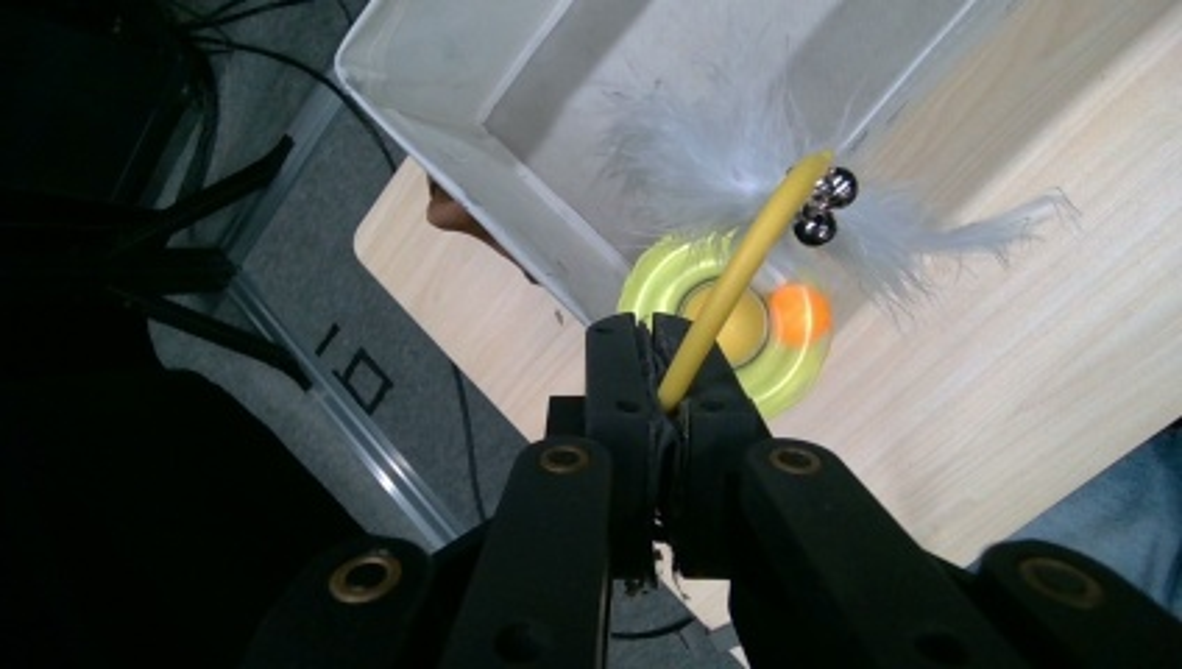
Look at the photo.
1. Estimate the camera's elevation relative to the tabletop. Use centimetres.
52.4
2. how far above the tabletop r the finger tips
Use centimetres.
41.5
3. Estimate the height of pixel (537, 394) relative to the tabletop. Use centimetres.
0.0
